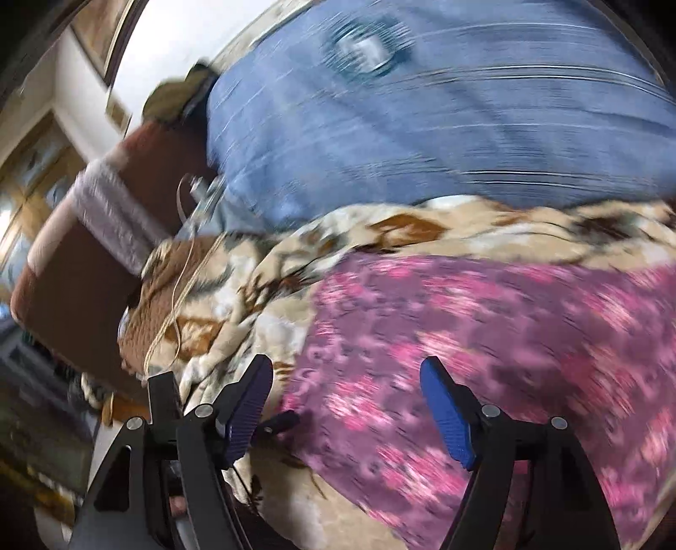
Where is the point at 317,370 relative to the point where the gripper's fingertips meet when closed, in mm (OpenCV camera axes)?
(-28, 50, 144)

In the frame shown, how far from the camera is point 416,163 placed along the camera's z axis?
34.8 cm

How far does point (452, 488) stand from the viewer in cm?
13.7

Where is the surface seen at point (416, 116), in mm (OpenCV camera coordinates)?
(106, -250, 306)

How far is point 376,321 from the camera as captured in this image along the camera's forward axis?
0.258 meters

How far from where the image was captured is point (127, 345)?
17.05 inches

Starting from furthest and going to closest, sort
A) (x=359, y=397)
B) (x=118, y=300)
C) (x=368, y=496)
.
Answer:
(x=118, y=300)
(x=359, y=397)
(x=368, y=496)

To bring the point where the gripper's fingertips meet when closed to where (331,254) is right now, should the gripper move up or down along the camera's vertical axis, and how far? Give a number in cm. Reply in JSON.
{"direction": "up", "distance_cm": 9.4}

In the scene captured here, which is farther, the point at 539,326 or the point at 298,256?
the point at 298,256

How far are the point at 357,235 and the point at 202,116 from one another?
2.312ft

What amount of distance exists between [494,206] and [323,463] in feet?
1.230

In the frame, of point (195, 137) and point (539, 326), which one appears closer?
point (539, 326)

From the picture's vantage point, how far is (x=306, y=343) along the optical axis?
1.005 feet

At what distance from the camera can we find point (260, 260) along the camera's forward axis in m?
0.495

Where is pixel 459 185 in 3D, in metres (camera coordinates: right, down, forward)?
(0.169, -0.152, 0.331)

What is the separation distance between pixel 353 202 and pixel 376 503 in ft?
1.437

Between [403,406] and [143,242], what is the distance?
2.413ft

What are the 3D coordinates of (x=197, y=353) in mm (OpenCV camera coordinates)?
(-265, 116, 416)

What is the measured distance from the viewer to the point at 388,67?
0.276 metres

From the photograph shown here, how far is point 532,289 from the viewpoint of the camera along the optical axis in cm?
18.5

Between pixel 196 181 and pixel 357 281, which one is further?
pixel 196 181

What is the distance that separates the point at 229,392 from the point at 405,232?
33.4cm

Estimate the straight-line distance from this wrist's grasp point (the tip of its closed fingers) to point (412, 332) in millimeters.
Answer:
105

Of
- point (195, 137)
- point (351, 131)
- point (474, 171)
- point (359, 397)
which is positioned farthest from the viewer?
point (195, 137)

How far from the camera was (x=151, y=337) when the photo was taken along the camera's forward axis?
0.428m

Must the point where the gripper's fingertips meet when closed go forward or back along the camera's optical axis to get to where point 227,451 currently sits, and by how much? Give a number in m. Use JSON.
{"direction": "back", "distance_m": 0.071}

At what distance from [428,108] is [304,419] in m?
0.427
